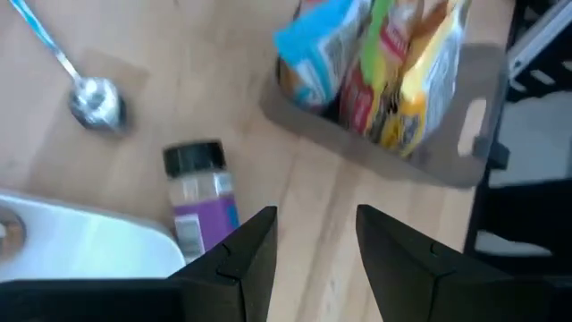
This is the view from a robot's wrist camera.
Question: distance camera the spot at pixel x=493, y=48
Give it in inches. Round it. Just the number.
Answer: 10

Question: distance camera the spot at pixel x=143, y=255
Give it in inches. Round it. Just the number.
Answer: 9

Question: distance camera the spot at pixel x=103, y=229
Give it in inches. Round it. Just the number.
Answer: 9

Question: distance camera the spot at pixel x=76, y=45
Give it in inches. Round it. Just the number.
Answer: 9

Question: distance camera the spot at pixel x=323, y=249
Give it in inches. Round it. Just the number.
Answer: 11

